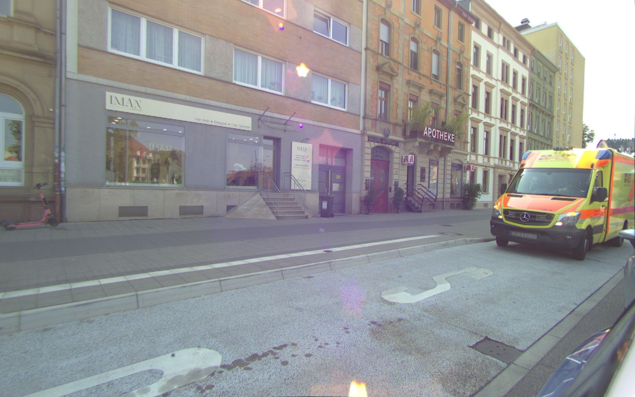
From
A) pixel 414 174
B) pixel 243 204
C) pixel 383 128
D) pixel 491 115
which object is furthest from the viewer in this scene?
pixel 491 115

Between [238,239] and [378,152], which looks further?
[378,152]

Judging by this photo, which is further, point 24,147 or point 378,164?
point 378,164

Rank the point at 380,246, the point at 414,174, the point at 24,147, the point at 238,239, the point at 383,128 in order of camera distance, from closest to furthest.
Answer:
the point at 380,246 → the point at 238,239 → the point at 24,147 → the point at 383,128 → the point at 414,174

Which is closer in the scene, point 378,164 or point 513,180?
point 513,180

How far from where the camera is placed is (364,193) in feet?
61.7

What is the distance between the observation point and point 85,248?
6.61 meters

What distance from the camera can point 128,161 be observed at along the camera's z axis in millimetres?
19950

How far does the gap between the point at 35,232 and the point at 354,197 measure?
548 inches

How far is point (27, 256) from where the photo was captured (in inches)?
227

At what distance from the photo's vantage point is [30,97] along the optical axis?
31.7ft

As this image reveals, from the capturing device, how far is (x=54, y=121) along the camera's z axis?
9.97 meters

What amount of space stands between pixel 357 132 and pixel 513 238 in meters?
11.6

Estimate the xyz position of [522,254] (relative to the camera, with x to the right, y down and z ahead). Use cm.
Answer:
(475, 132, 746)

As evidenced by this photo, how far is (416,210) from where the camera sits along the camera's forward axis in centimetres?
2132

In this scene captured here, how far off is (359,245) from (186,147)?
27.6 feet

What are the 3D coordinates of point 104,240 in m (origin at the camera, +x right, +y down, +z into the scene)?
(-4.73, 1.00, 7.45)

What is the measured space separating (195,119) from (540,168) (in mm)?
11556

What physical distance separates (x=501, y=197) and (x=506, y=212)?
536mm

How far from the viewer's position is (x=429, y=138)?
23.3 meters

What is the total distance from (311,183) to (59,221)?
10.1 m

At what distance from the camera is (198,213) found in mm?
12900

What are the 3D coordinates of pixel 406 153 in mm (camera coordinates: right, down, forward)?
(5965, -2524, 20927)
